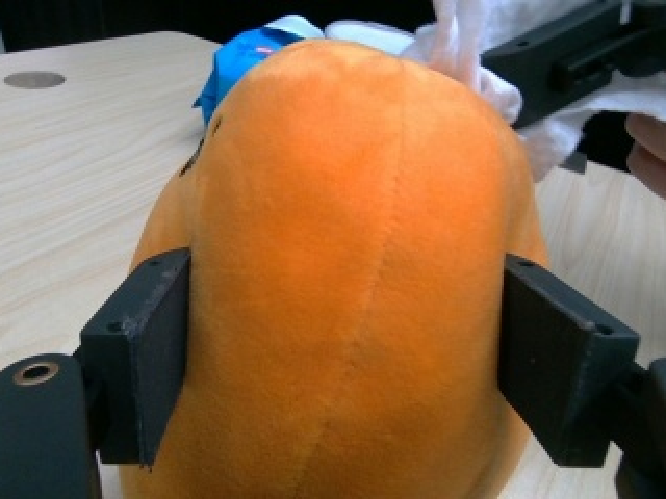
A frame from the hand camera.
Q1. Depth-wise, which is further back, the point at (42, 50) or the point at (392, 281)?
1) the point at (392, 281)
2) the point at (42, 50)
A1. 2

Q2. Compare the depth of the point at (465, 55) and the point at (348, 156). Which is farther?
1) the point at (348, 156)
2) the point at (465, 55)
A2. 2

Q3. What is the distance between the camera and the point at (606, 356)?
1) 0.069 metres
2) 0.136 metres
3) 0.268 metres
A3. 1

Q4. So how far is the point at (352, 298) from the point at (465, 55)?
1) 0.781 metres
2) 0.362 metres
3) 0.168 metres
4) 0.078 metres
A4. 4

Q5. So how far away from us is the point at (352, 298) in this picture?
1) 0.036 metres
2) 0.018 metres
3) 0.071 metres
A5. 3

Q6. Compute the norm of the vector from the point at (490, 213) to the point at (606, 356).
1) 0.060 metres
2) 0.028 metres
A6. 2

Q7. Roughly how far is the point at (348, 156) from the point at (392, 281) in the actual scene?
1) 0.021 metres
2) 0.006 metres
3) 0.011 metres
A7. 1

Q8. depth from camera for the point at (490, 213)
1) 0.139 metres
2) 0.080 metres
A8. 2

